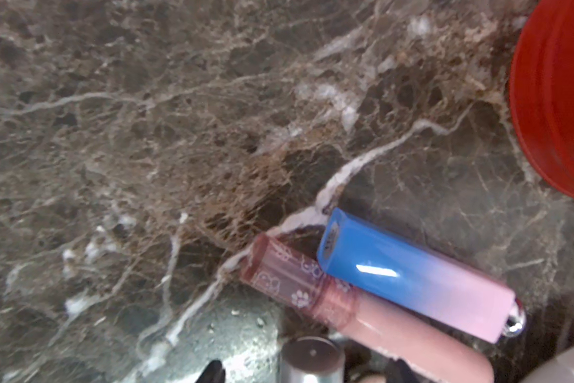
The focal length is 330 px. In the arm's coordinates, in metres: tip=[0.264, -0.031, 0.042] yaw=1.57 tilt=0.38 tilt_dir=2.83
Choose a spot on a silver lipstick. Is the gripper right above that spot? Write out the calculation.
Silver lipstick: pixel (309, 377)
Going straight down, the gripper lands at: (300, 312)
Error right in the picture ≈ 0.002 m
Error up in the picture ≈ -0.019 m
Picture right, in the arm's axes = (cos(yaw), sin(yaw)) = (cos(1.57), sin(1.57)) = (0.001, 1.000)
Picture up, in the arm's axes = (-sin(yaw), cos(yaw)) = (-1.000, 0.001)
Move = error right × picture right + error up × picture up = 0.002 × (0.001, 1.000) + (-0.019) × (-1.000, 0.001) = (0.019, 0.002) m
New position = tip + move = (0.264, -0.031) + (0.019, 0.002) = (0.283, -0.029) m
Distance to move = √(0.019² + 0.002²) = 0.019 m
Lined up (within 0.02 m)? 0.019 < 0.02, so yes
